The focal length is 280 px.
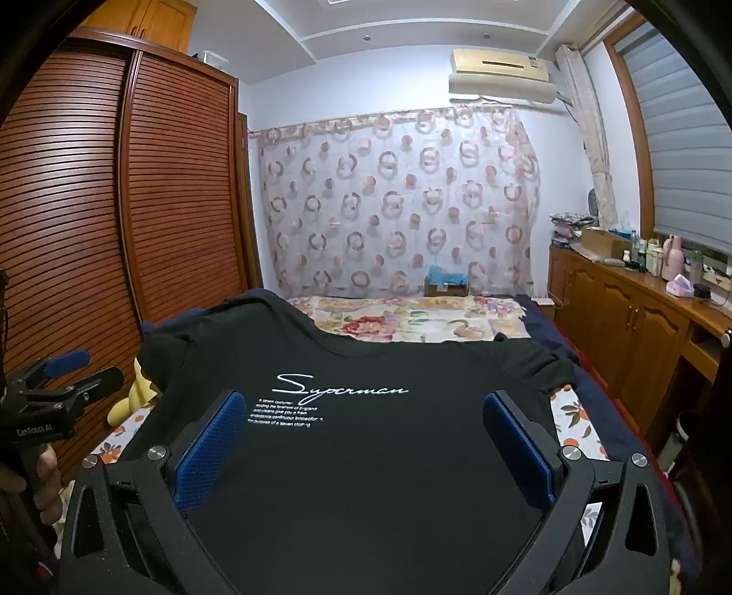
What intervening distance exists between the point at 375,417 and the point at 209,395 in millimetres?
225

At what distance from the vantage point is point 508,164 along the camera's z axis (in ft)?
5.512

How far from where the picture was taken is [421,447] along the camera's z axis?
269 millimetres

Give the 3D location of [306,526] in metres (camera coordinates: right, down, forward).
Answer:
(-0.050, 0.181, 0.184)

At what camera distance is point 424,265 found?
209.9 cm

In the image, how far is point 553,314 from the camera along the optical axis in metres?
1.813

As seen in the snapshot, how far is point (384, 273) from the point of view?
85.85 inches

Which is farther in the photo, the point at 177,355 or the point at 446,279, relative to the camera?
the point at 446,279

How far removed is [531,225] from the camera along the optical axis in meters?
1.804

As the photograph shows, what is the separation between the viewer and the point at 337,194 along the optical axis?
204.4 cm

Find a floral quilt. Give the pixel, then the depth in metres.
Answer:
(403, 321), 1.283 metres

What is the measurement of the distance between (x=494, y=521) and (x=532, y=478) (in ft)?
0.558

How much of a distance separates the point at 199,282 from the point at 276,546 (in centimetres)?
114.0

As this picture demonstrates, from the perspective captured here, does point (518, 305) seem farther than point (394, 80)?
No

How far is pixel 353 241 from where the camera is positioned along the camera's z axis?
84.53 inches

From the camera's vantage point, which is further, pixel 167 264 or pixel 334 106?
pixel 334 106

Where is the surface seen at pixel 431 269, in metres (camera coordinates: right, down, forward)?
(0.499, -0.321, 2.093)

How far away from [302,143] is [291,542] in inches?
94.08
